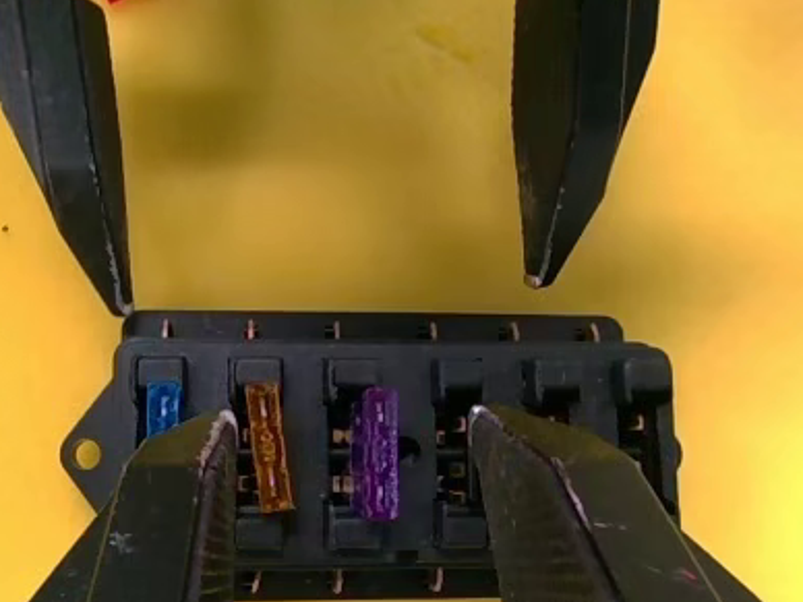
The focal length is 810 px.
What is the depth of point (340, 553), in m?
0.129
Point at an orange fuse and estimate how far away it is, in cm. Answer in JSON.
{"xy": [263, 394], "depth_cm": 12.8}
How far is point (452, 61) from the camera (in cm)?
17.1
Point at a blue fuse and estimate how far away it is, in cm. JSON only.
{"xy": [162, 394], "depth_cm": 13.1}
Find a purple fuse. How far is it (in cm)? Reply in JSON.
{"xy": [377, 408], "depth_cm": 12.8}
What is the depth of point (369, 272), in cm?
16.2
